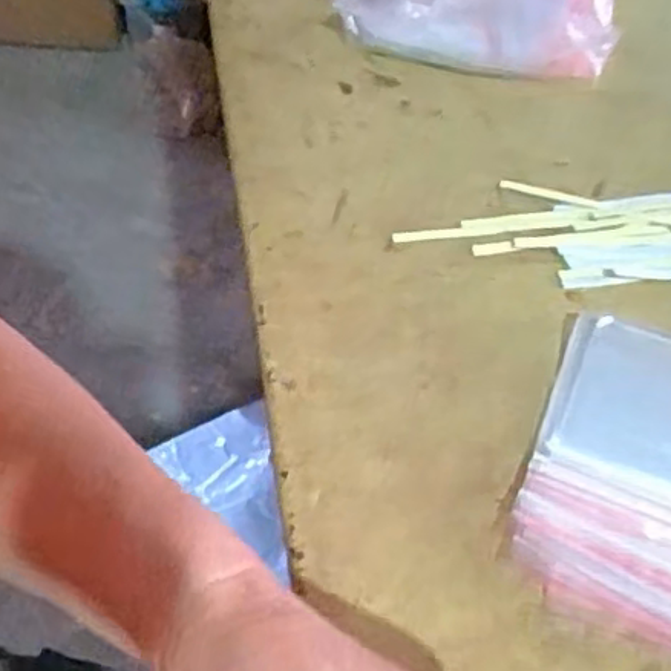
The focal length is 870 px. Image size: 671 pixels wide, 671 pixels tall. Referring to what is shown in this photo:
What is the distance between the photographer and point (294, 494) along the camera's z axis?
1.043 ft

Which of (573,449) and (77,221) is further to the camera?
(77,221)

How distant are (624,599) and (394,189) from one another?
230mm

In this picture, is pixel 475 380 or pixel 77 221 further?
pixel 77 221

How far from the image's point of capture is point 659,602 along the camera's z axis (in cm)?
29.4

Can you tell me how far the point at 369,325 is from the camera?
1.254 ft

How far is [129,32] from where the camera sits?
5.499 ft

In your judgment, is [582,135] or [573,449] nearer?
[573,449]

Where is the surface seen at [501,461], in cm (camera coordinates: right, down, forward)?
(6.2, 4.8, 33.6)

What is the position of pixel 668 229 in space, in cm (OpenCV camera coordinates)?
(15.8, -5.1, 43.0)

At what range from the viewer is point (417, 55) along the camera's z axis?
53.9 centimetres

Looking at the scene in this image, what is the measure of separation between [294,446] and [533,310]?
128 mm

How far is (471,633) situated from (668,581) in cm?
6.8

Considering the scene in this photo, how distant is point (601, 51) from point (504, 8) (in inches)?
2.77

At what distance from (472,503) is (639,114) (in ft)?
0.96

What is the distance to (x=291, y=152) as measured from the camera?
1.540 ft

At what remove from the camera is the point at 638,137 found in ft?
1.61

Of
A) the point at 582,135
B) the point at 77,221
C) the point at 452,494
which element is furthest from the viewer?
the point at 77,221

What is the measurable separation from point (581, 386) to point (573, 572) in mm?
83

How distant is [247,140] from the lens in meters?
0.48

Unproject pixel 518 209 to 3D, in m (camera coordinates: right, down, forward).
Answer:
(0.089, -0.062, 0.436)

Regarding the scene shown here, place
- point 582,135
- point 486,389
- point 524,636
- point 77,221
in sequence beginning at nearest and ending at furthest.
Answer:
point 524,636
point 486,389
point 582,135
point 77,221

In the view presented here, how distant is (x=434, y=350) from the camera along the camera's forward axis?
37.4 cm
